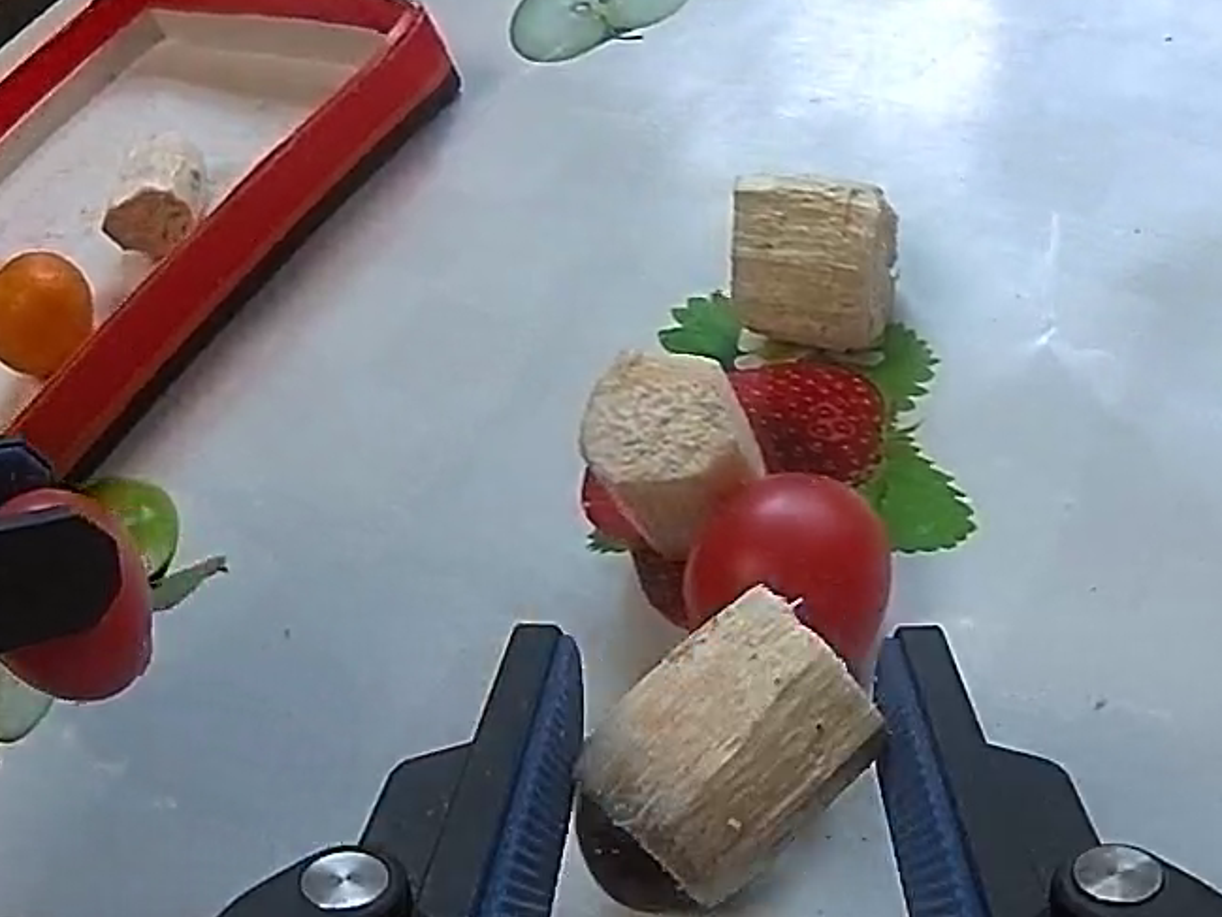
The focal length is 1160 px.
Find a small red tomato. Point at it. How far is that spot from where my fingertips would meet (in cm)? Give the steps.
Where the fingertips would meet: pixel (729, 680), depth ≈ 12.9 cm
Small red tomato: pixel (808, 539), depth ≈ 17.2 cm
Forward = object depth - fingertip depth = 17.2 - 12.9 = 4.3 cm
Right of the fingertips ≈ 1.2 cm
Down from the fingertips ≈ -1.0 cm
Total distance = √(forward² + right² + down²) = √(4.3² + 1.2² + (-1.0)²) = 4.6 cm
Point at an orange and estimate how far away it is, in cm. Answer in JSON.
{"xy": [34, 309], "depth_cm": 27.8}
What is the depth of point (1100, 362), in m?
0.212
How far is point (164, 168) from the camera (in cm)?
30.4
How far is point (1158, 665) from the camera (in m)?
0.171
